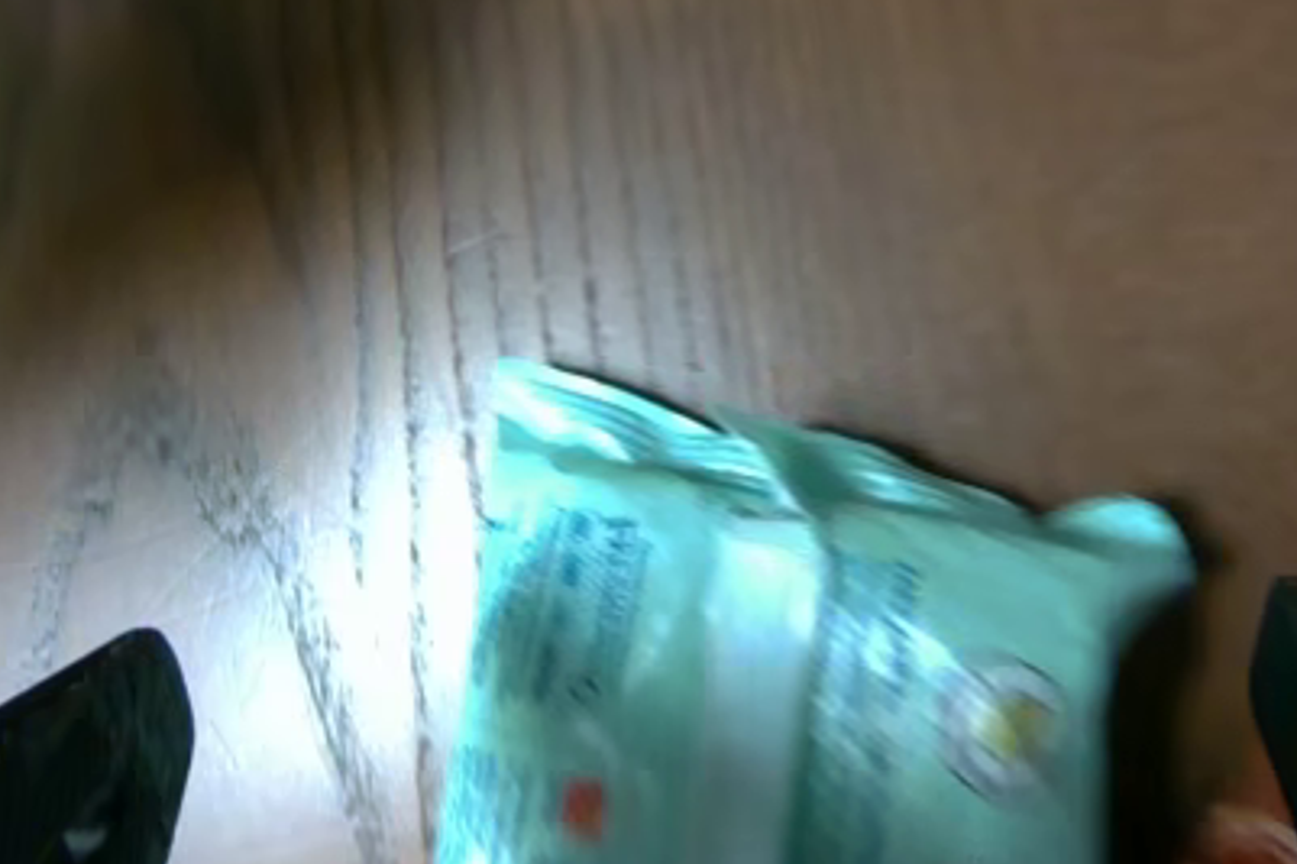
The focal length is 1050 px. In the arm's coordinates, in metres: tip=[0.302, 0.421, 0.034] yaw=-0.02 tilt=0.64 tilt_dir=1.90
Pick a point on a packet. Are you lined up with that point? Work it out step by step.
Packet: pixel (803, 639)
Going straight down, the gripper lands at: (720, 678)
Gap right in the image ~ 0.008 m
Gap up in the image ~ 0.004 m
Image right, in the arm's axes = (cos(yaw), sin(yaw)) = (cos(-0.02), sin(-0.02)) = (1.000, -0.020)
Image up, in the arm's axes = (-sin(yaw), cos(yaw)) = (0.020, 1.000)
Move = gap right * image right + gap up * image up = 0.008 * (1.000, -0.020) + 0.004 * (0.020, 1.000) = (0.008, 0.004) m
Goal = tip + move = (0.302, 0.421) + (0.008, 0.004) = (0.310, 0.425) m
Distance to move = sqrt(0.008**2 + 0.004**2) = 0.009 m
Lined up (within 0.02 m)? 0.009 < 0.02, so yes
